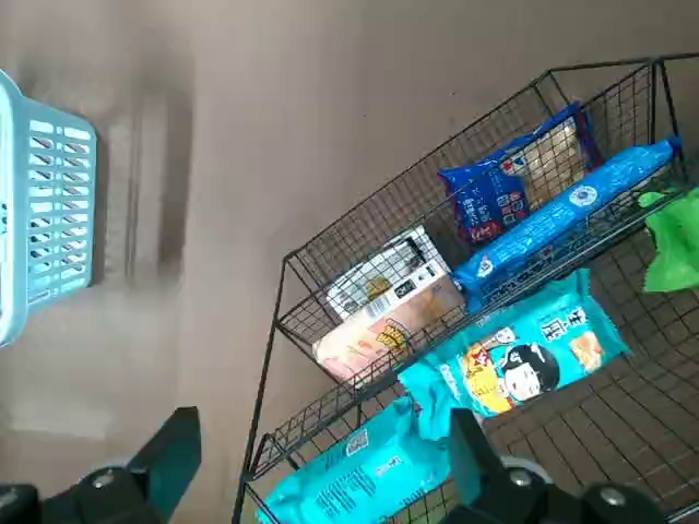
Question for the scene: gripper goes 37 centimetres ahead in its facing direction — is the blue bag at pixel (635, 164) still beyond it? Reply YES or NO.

NO

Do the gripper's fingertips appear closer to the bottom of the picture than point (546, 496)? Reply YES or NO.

NO

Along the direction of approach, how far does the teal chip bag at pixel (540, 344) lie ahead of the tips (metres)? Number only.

0.070

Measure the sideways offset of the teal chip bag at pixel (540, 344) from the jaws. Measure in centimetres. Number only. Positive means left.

-10.9

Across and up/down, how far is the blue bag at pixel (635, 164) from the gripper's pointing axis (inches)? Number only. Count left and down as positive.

-10.2, -4.6

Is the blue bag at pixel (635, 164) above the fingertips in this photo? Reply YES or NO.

YES

